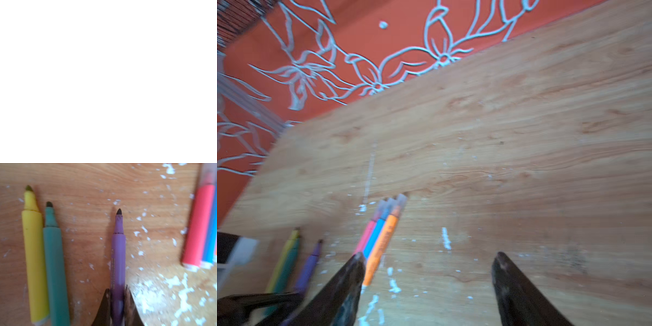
Quick one: depth of pixel (16, 254)? [m] A rough figure will do. Number only.
Answer: 0.10
Quick one: depth of the pens near (54, 268)? [m] A rough figure will do. Number only.
Answer: 0.09
Quick one: depth of pixel (31, 219)? [m] A rough figure will do. Number only.
Answer: 0.09
